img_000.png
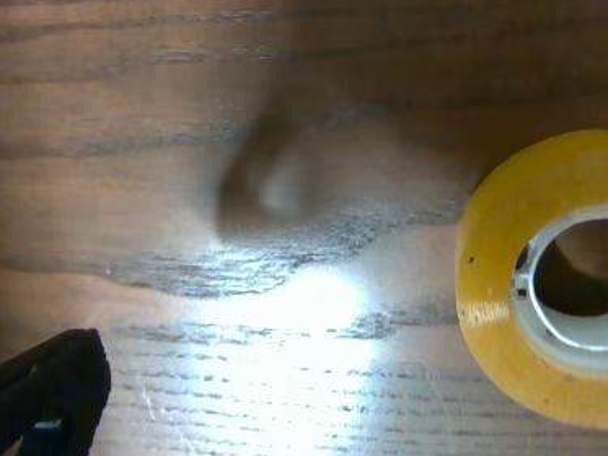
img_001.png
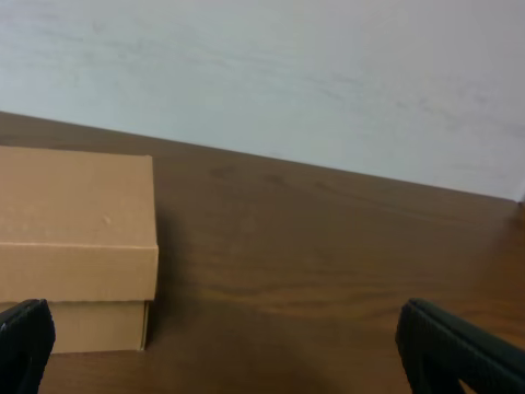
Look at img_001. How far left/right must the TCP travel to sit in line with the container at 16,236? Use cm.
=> Around 11.7 centimetres left.
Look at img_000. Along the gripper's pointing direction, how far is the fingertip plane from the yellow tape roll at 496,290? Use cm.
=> The yellow tape roll at 496,290 is 0.9 centimetres ahead.
